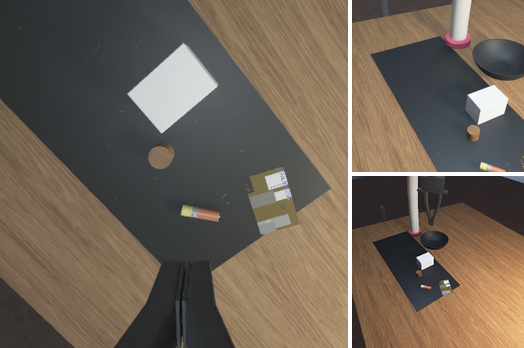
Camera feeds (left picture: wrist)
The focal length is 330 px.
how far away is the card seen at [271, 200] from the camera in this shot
About 42.8 centimetres from the camera.
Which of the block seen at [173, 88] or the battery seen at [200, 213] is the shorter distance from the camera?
Going with the block.
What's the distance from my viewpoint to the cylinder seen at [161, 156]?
About 40.9 centimetres from the camera.
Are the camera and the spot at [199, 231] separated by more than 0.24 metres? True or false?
true
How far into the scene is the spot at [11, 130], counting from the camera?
Somewhere near 45.5 centimetres.
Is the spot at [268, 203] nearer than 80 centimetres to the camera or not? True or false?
true
